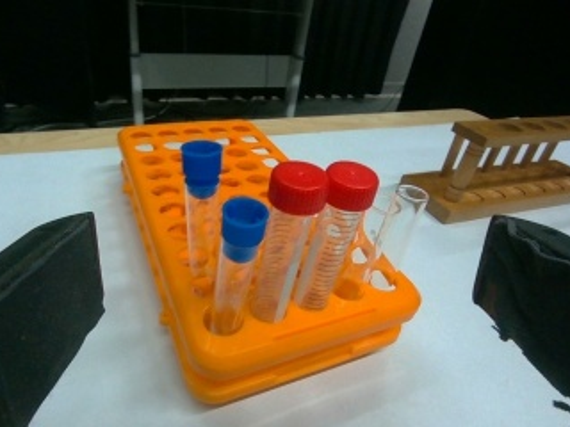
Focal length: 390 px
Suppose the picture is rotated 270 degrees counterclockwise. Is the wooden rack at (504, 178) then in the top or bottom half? bottom
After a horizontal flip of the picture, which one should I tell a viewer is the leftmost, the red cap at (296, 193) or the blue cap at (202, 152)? the red cap
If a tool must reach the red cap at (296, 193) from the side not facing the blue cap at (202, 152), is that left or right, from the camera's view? right
